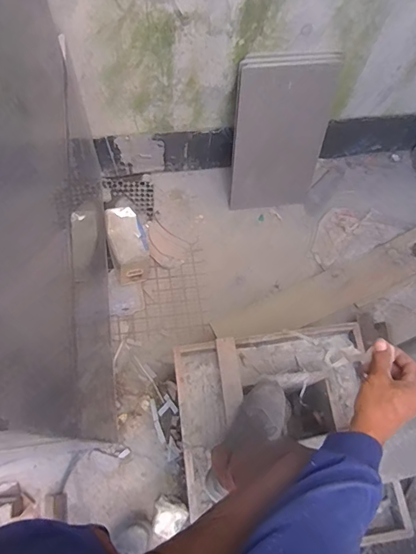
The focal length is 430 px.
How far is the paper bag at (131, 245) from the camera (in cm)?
159.2
